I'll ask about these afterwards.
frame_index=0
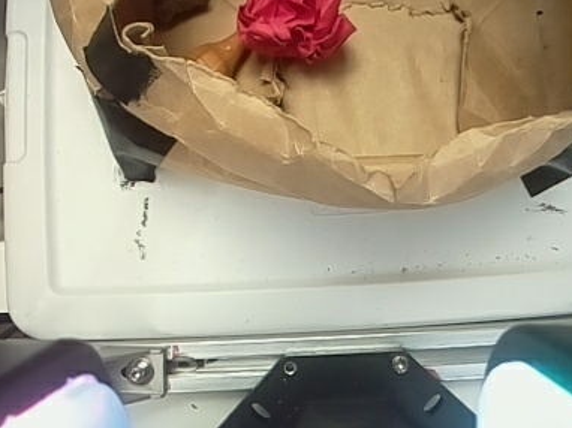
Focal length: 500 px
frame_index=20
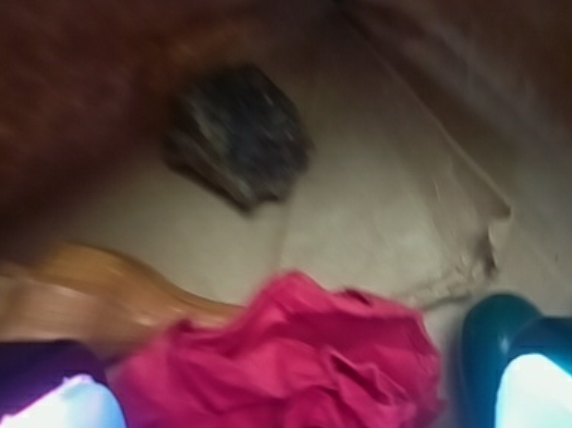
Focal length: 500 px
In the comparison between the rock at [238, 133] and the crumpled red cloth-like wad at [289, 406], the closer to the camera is the crumpled red cloth-like wad.
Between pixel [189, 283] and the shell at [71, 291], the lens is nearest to the shell at [71, 291].
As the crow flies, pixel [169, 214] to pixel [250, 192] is 2.6 cm.
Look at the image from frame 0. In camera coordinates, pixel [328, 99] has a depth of 28.7 cm.
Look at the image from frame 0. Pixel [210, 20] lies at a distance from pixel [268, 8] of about 5.7 cm.
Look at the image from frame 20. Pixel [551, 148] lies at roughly 13.1 cm from the camera.
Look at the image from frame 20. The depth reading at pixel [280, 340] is 8.8 cm.
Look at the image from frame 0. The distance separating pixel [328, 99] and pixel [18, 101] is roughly 19.2 cm.
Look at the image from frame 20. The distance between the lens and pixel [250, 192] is 12.7 cm.
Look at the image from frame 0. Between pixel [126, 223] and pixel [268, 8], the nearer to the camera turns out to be pixel [268, 8].
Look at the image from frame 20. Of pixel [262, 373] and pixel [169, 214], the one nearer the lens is pixel [262, 373].
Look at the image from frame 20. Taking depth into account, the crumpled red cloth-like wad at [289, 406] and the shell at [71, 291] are 5.4 cm apart.
